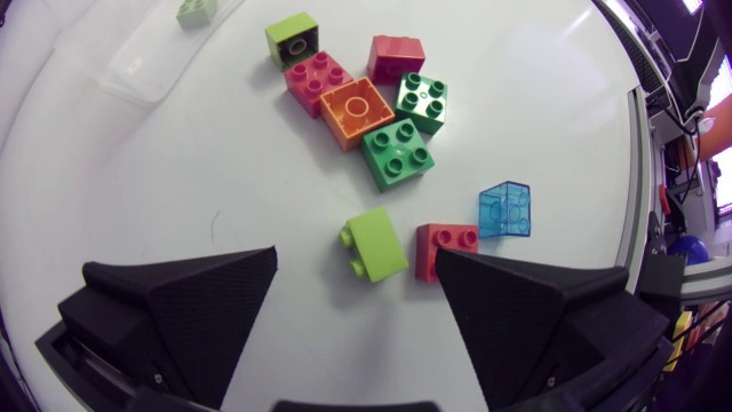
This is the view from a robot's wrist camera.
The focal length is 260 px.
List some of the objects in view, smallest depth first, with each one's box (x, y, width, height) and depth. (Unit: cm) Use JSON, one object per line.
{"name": "lime green toy block", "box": [340, 206, 68, 77], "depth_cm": 11.5}
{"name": "translucent blue toy block", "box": [479, 181, 52, 57], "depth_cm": 12.9}
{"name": "red toy block", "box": [415, 223, 63, 59], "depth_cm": 13.2}
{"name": "lime green toy block", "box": [360, 119, 75, 73], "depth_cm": 14.0}
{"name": "red toy block", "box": [367, 35, 58, 50], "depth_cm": 14.3}
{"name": "lime green toy block", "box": [265, 13, 54, 58], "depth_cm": 14.5}
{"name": "red toy block", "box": [284, 52, 69, 66], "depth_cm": 14.6}
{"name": "orange toy block", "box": [320, 77, 75, 74], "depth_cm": 14.7}
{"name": "lime green toy block", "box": [395, 72, 52, 62], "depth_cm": 15.1}
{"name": "lime green toy block", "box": [176, 0, 41, 29], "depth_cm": 16.2}

